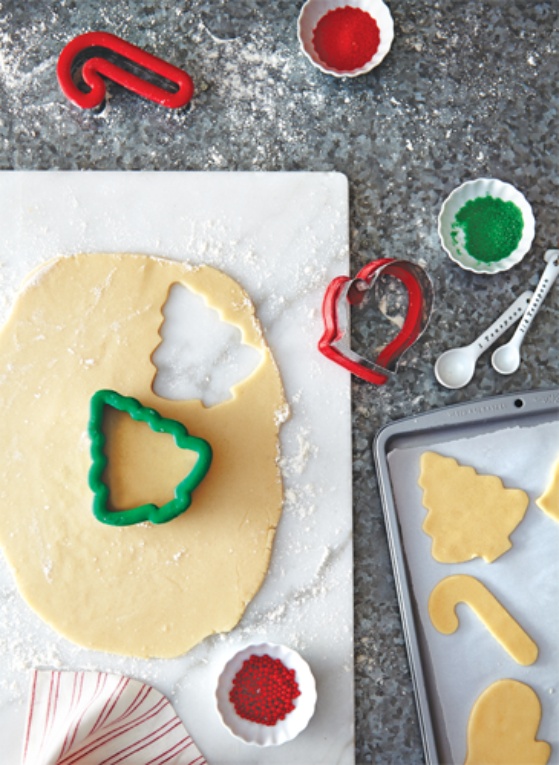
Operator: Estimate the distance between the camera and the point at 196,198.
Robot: approximately 52.2 centimeters
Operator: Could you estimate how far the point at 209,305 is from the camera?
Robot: approximately 51.5 centimeters
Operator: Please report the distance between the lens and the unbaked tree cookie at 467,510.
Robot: approximately 51.0 centimeters
